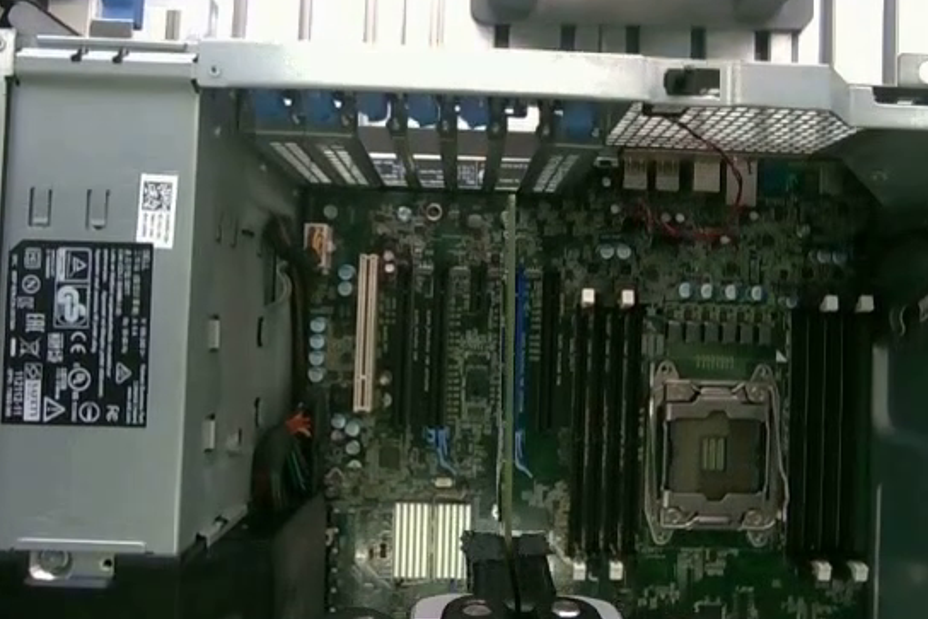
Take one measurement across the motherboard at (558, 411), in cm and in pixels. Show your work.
Real size ≈ 30.8 cm
Edge pixels: (325, 408), (864, 415)
Apparent size = sqrt((864 - 325)^2 + (415 - 408)^2) = 539 px
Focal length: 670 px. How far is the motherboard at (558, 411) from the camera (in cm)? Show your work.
Depth = focal length * real size / apparent size = 670 * 30.8 / 539 = 38.3 cm
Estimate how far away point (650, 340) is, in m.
0.384
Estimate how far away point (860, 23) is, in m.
0.413
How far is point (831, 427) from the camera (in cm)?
38.2
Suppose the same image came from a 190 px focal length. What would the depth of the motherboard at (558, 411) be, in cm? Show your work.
Depth = focal length * real size / apparent size = 190 * 30.8 / 539 = 10.9 cm
